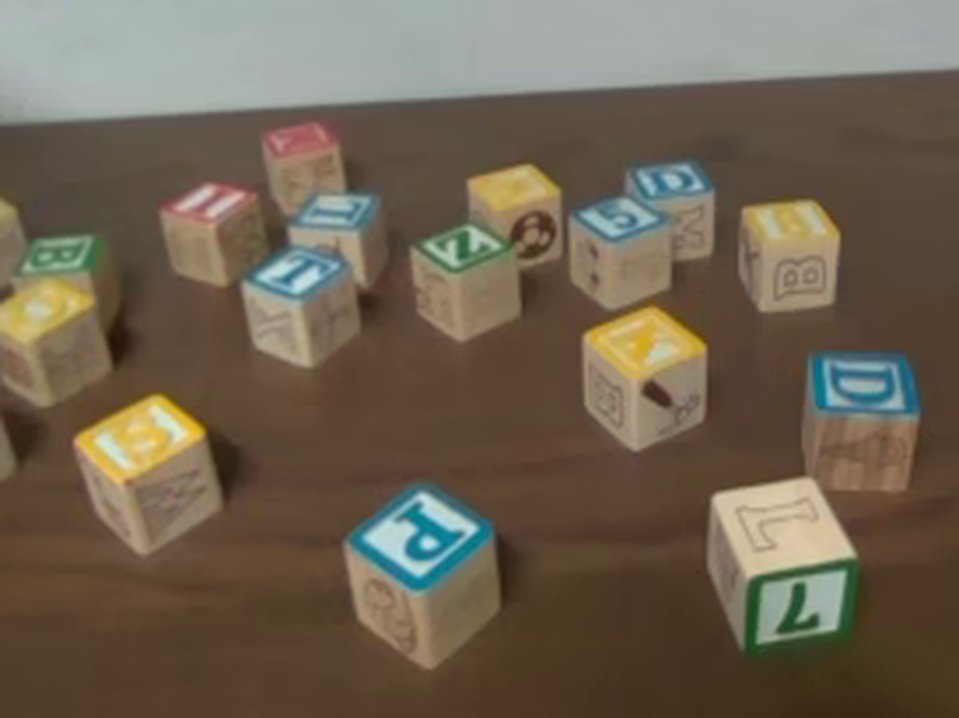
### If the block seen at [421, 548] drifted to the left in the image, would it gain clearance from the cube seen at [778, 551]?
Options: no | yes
yes

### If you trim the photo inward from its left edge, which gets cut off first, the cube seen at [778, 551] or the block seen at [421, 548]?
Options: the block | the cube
the block

